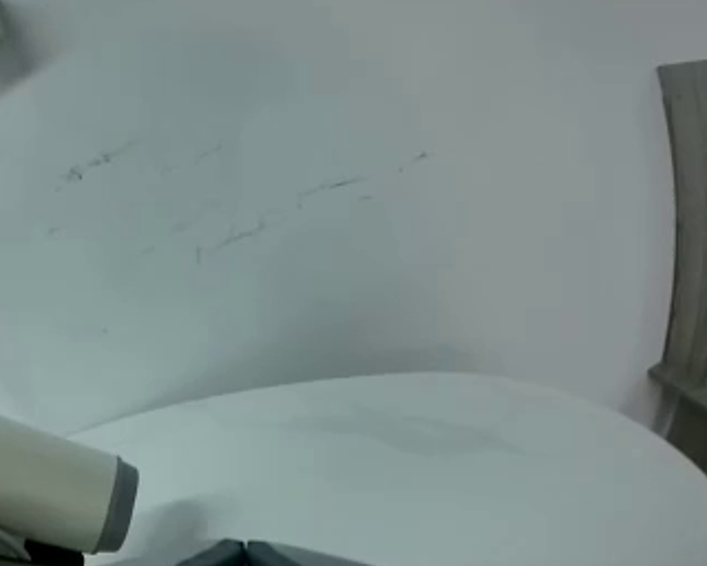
- From the viewpoint of this shot, is the spot at pixel (275, 273) under 20 centimeters away?
- No
- Does the spot at (34, 474) or the spot at pixel (288, 186) sit farther from the camera?
- The spot at pixel (288, 186) sits farther back.
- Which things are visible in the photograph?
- A white rounded surface, a scuffed pale wall, a cream cylindrical object with a contrasting end, dark gripper tips and part of a grey-brown structure are visible.
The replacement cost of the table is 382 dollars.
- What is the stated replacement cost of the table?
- 382 dollars
- Is the spot at pixel (297, 392) nearer the camera than the spot at pixel (478, 98) is?
- Yes
- Give me the depth of the spot at pixel (237, 434).
- 29.3 centimeters or so.
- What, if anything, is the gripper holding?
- Nothing visible
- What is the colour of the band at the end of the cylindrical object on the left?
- The band is grey.
